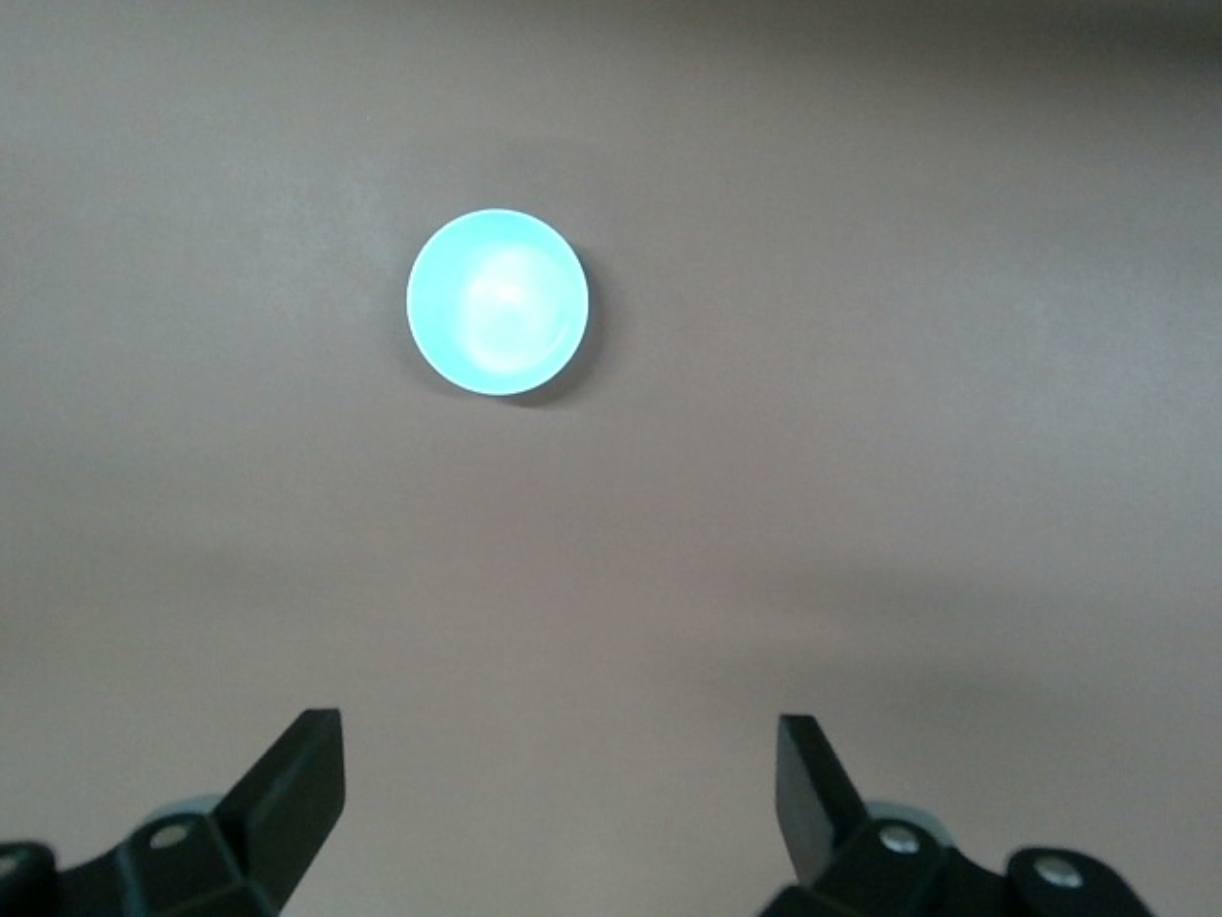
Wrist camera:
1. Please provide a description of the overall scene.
The scene shows a plain greyish-brown surface with a round, light turquoise object resting on it, left of centre in the upper half of the view. The dark jaws of a gripper extend into the view from the two lower corners. The lighting is uneven, with a darker area towards the upper right.
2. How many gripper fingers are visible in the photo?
Two gripper fingers are visible in the photo.
3. The blue bowl at pixel (495,302) — how wide is it in reality? Measure in centimetres. Digits only.
12.1
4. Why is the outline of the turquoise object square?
The outline of the turquoise object is not square; it is round.
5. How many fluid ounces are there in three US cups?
There are 24 US fluid ounces in three US cups.
